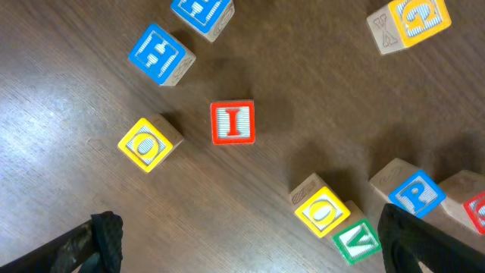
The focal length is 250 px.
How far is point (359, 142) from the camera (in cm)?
19.9
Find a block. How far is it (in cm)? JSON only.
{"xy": [161, 56], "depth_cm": 16.4}
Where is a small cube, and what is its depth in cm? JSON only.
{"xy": [233, 124], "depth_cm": 17.1}
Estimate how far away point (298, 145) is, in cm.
20.2
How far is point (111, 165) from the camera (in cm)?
21.3
